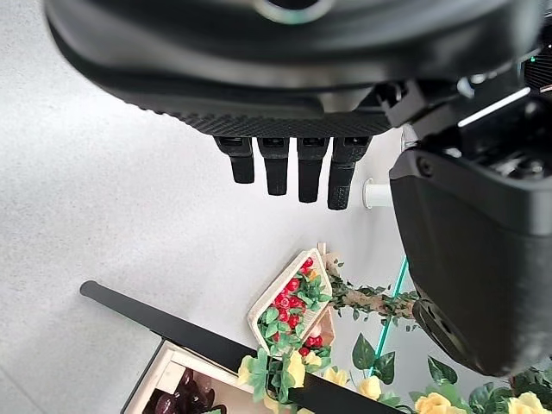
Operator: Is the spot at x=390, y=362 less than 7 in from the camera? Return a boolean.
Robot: False
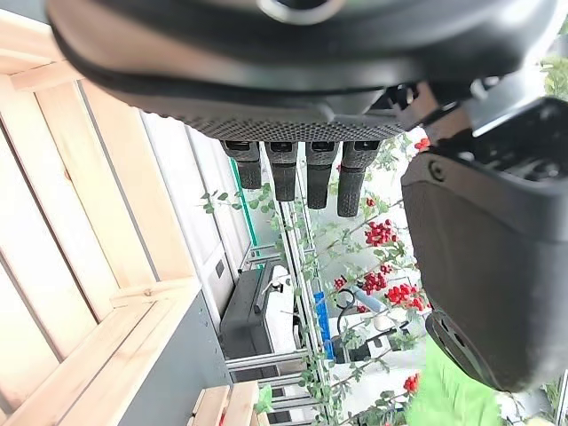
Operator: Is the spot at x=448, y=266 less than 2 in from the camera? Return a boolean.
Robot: False
